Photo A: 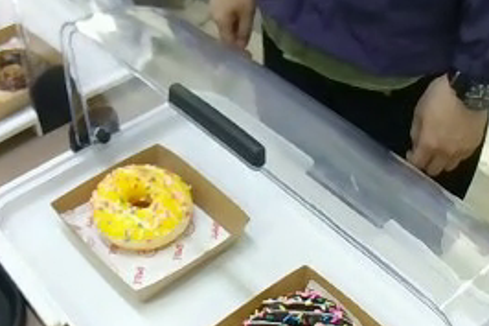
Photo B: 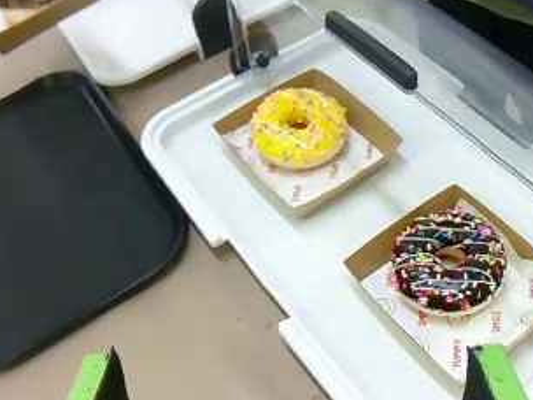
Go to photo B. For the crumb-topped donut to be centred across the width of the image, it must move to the left.
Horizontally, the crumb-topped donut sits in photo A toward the left.
